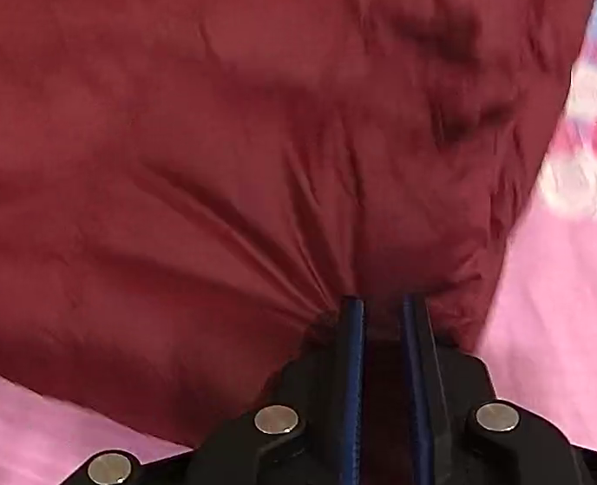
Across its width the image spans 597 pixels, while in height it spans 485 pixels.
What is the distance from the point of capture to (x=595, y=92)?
0.199 metres

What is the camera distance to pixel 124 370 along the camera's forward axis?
13.3 centimetres

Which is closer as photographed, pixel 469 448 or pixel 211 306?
pixel 469 448

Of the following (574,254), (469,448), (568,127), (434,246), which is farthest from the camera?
(568,127)

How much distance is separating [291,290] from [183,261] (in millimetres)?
29

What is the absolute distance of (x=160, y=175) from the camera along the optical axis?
14.5 cm

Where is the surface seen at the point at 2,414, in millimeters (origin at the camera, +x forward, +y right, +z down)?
(158, -103, 60)

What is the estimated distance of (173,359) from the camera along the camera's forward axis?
129mm

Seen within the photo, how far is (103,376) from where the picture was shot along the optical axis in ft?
0.443

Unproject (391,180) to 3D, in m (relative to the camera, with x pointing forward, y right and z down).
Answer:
(0.133, 0.023, -0.015)

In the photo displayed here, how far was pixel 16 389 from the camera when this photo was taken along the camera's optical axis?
0.163 metres

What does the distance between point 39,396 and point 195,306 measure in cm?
7.6

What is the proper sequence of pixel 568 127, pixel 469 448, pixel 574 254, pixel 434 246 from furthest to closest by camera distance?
pixel 568 127 > pixel 574 254 > pixel 434 246 > pixel 469 448

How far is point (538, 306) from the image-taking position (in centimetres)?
15.3

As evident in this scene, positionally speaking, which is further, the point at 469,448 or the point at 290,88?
the point at 290,88

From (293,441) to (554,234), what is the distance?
129 millimetres

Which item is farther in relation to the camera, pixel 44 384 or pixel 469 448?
pixel 44 384

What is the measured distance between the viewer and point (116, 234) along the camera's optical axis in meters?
0.142

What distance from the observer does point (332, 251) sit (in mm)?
131

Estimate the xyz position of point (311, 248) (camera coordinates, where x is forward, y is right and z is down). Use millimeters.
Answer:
(133, 3, 2)

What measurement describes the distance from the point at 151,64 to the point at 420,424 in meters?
0.129

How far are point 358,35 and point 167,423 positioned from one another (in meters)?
0.124

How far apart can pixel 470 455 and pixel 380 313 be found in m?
0.056
